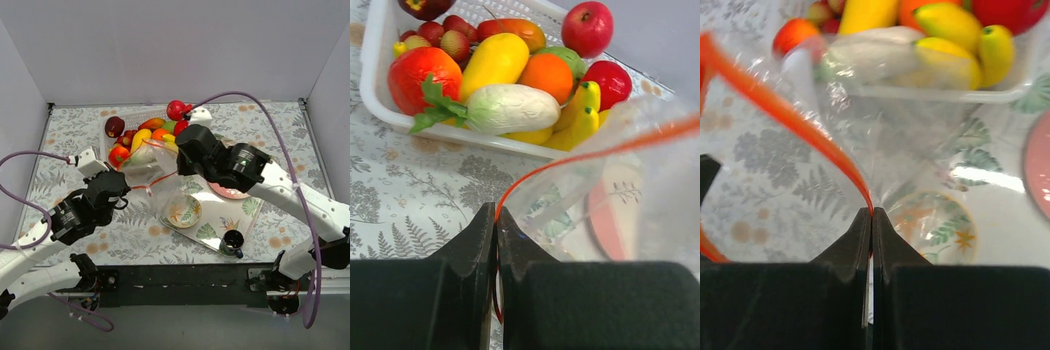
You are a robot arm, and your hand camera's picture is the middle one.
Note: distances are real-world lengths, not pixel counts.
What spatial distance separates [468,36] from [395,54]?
0.417 ft

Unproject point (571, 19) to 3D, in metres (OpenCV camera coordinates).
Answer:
(0.070, -0.235, 0.439)

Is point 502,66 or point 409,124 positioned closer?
point 409,124

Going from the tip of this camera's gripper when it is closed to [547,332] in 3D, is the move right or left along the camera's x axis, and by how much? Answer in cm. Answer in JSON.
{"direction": "right", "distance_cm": 1.8}

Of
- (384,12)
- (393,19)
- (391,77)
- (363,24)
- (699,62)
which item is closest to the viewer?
(391,77)

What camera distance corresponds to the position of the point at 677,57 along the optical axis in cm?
71.9

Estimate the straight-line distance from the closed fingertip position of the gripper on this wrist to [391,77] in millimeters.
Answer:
208

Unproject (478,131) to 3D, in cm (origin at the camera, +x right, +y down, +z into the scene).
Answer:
(-5.0, -4.7, 30.5)

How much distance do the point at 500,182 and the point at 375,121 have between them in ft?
0.651

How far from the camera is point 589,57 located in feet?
1.528

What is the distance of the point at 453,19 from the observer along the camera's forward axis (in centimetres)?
38.1

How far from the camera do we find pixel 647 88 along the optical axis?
2.416 ft

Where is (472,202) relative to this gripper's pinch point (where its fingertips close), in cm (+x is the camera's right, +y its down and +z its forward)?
(-6.0, 2.0, 26.1)

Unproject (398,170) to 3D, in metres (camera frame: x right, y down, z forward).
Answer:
(-0.168, -0.006, 0.367)

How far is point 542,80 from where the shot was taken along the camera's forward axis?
36.4 centimetres

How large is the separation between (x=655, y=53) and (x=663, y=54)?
2.0 cm

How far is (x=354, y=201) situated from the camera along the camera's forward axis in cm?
32.9

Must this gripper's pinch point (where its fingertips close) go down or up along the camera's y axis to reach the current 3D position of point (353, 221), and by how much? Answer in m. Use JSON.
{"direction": "down", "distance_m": 0.037}

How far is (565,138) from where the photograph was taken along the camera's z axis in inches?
15.22

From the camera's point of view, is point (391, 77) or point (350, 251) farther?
point (350, 251)

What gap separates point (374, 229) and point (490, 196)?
0.168 meters

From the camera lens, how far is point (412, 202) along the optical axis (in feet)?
1.197

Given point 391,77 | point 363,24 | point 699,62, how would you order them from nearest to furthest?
point 391,77, point 363,24, point 699,62

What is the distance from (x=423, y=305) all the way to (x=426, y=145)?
1.291ft

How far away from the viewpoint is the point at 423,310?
0.029 meters

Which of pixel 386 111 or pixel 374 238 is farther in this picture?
pixel 374 238

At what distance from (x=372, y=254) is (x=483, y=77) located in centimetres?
24.8
